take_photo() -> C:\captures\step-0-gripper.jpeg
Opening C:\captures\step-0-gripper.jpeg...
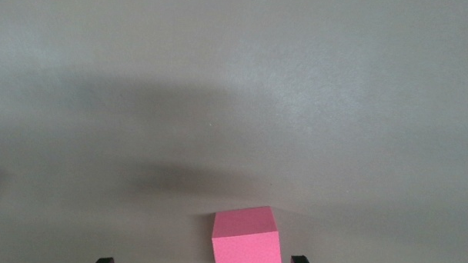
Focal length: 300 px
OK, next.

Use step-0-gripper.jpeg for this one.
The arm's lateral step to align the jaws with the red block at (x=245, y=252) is 3 centimetres to the right.
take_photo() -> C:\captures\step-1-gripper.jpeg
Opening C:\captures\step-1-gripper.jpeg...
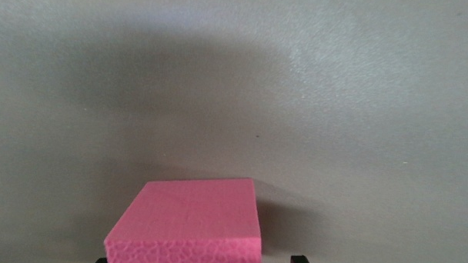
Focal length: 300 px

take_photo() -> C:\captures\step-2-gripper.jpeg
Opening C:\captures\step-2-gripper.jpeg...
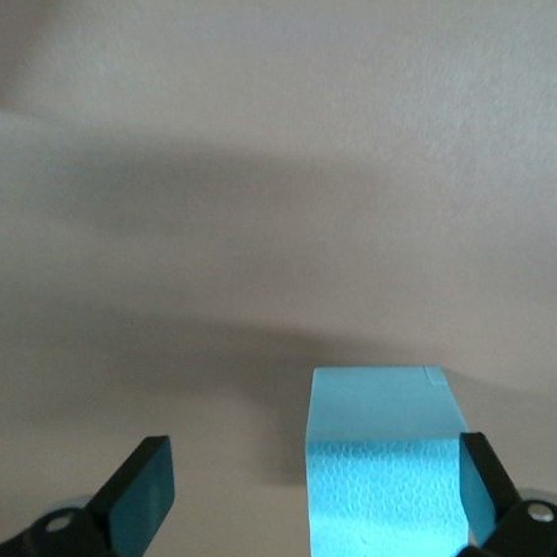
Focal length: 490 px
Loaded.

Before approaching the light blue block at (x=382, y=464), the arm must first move 2 centimetres to the right and 1 centimetre down.
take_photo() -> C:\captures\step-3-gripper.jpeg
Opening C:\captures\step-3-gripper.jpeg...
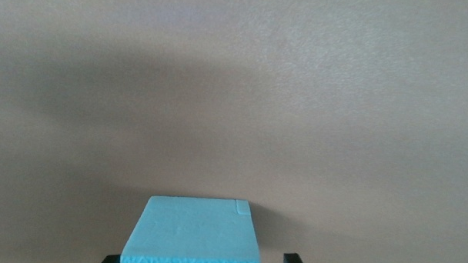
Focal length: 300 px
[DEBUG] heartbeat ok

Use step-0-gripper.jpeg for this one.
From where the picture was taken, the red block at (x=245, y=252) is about 26 centimetres away.
